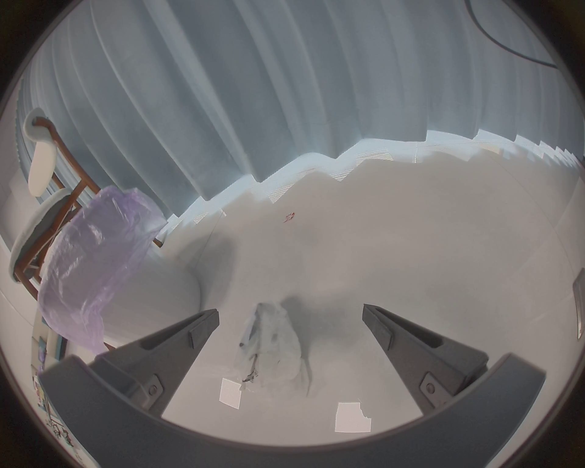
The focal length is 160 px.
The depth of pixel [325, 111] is 0.296 metres.
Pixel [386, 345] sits 0.066 metres from the camera.
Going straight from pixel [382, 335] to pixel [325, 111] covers 0.400 metres.
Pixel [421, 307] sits 0.128 metres from the camera.
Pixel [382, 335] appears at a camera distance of 0.070 metres.
